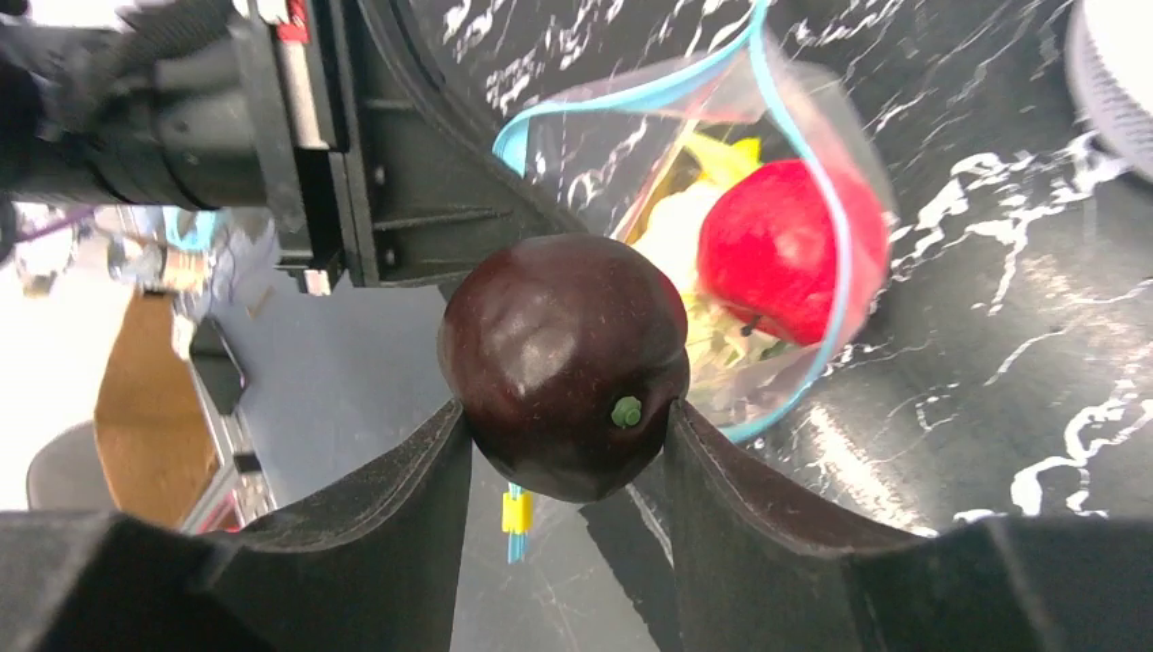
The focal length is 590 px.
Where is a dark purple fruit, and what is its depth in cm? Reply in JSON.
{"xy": [566, 325], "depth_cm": 11.9}
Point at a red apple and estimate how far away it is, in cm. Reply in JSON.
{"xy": [766, 251], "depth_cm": 23.2}
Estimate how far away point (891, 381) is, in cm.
35.1
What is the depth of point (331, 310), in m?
0.675
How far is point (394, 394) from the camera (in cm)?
60.3
